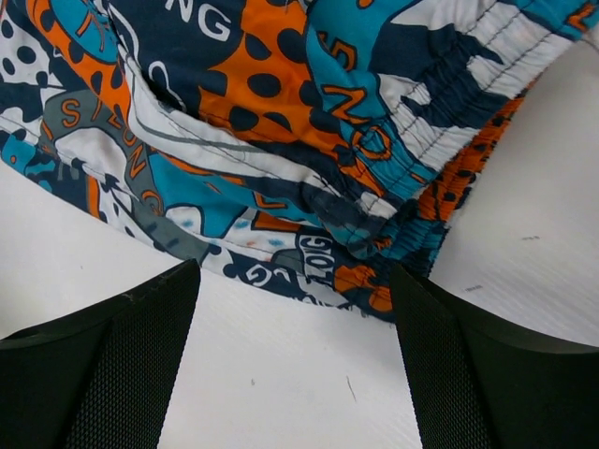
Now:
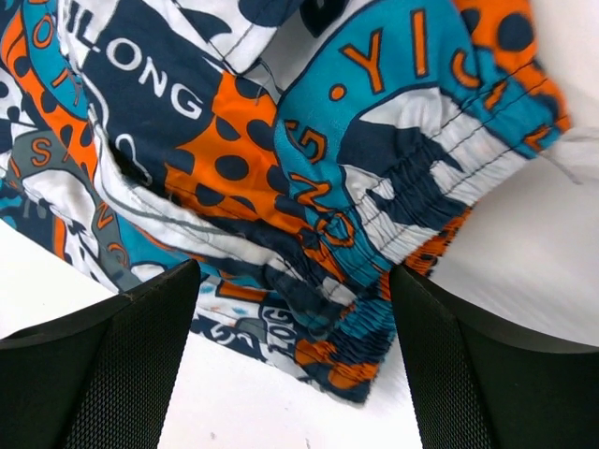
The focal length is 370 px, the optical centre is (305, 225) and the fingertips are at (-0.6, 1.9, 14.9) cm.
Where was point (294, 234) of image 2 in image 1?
[330, 153]
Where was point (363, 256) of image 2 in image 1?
[402, 167]
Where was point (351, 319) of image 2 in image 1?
[390, 242]
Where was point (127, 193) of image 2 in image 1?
[164, 120]
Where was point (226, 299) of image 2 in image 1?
[262, 231]
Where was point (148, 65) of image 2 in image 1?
out of view
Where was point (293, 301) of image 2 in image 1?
[331, 217]
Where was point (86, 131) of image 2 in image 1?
[116, 73]
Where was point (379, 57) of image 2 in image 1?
out of view
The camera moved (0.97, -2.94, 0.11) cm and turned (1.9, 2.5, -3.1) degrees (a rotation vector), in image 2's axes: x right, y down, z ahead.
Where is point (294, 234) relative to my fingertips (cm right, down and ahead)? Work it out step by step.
In image 1: (330, 153)
Lens distortion: small
Without the rotation = (330, 153) rotated by (-1.9, -2.5, 3.1) degrees = (317, 167)
Parallax in y = 167 - 234 = -67 px
Pixels from centre = 167 - 225 = -58 px
Depth = (focal length * move down - pixels from centre * move ahead) / parallax = (370 * (-2.94) - (-58) * 0.11) / (-67) = (-1087.8 - (-6.38)) / (-67) = -1081.42 / (-67) = 16.1 cm
Right of the camera = (x - centre x) * depth / focal length = (294 - 305) * 16.1 / 370 = -0.5 cm
Down from the camera = (y - centre y) * depth / focal length = (234 - 225) * 16.1 / 370 = 0.4 cm
Offset = (right, down, depth) - fingertips = (-0.5, 0.4, 16.1) - (-0.6, 1.9, 14.9) = (0.1, -1.5, 1.2) cm
If I closed now, would that point be between the fingertips? no
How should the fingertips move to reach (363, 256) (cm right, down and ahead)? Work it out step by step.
In image 1: (402, 167)
Lens distortion: small
Without the rotation = (402, 167) rotated by (-1.9, -2.5, 3.1) degrees = (387, 185)
Parallax in y = 185 - 256 = -71 px
Pixels from centre = 185 - 225 = -40 px
Depth = (focal length * move down - pixels from centre * move ahead) / parallax = (370 * (-2.94) - (-40) * 0.11) / (-71) = (-1087.8 - (-4.4)) / (-71) = -1083.4 / (-71) = 15.3 cm
Right of the camera = (x - centre x) * depth / focal length = (363 - 305) * 15.3 / 370 = 2.4 cm
Down from the camera = (y - centre y) * depth / focal length = (256 - 225) * 15.3 / 370 = 1.3 cm
Offset = (right, down, depth) - fingertips = (2.4, 1.3, 15.3) - (-0.6, 1.9, 14.9) = (3.0, -0.6, 0.4) cm
If I closed now, would that point be between the fingertips? maybe
